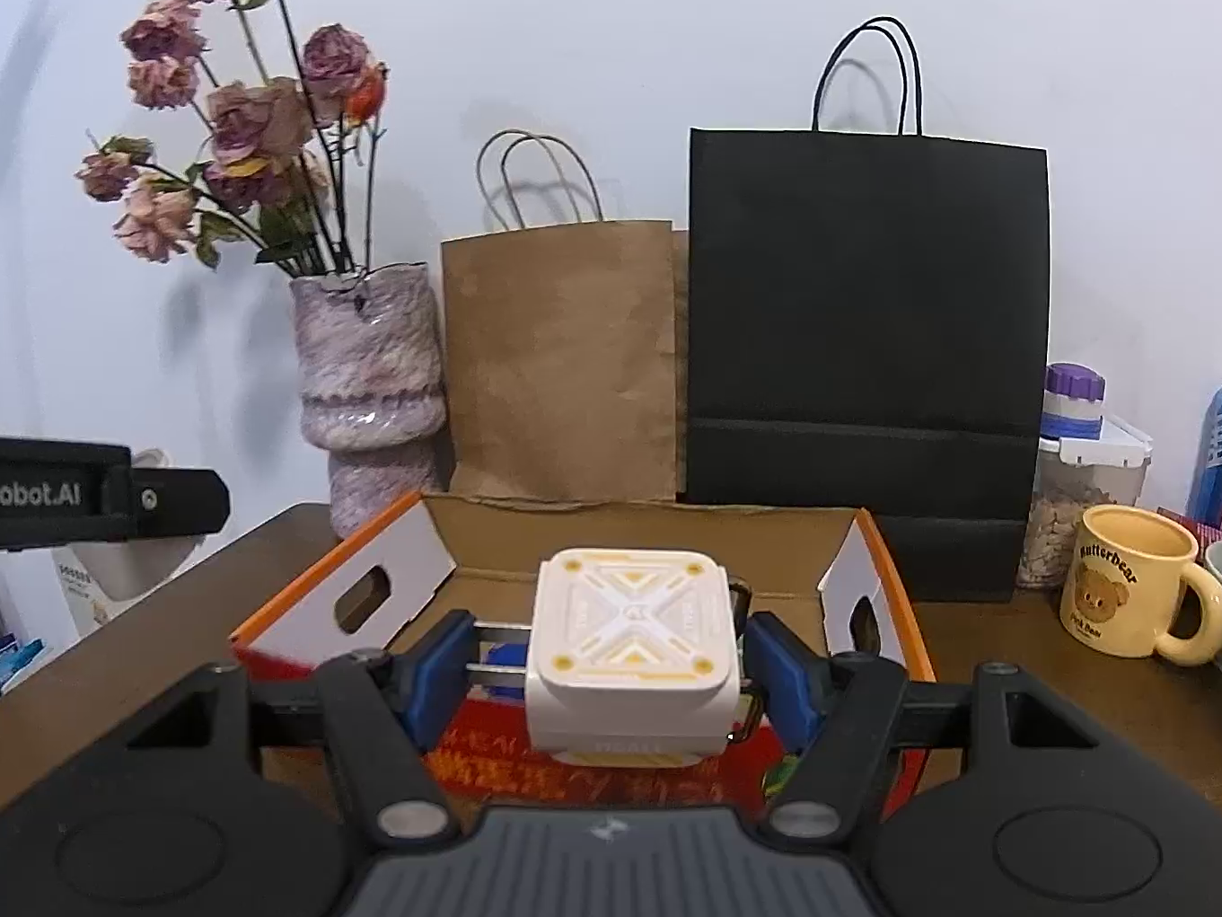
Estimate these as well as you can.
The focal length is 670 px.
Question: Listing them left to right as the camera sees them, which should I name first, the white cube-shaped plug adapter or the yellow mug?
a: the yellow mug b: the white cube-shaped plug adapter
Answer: b

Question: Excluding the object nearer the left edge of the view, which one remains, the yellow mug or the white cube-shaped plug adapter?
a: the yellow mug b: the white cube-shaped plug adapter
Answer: a

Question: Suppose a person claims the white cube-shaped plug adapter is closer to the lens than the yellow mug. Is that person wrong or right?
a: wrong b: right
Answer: b

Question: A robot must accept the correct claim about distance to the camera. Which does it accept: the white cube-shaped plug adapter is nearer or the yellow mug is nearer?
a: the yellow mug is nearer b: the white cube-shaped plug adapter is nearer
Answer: b

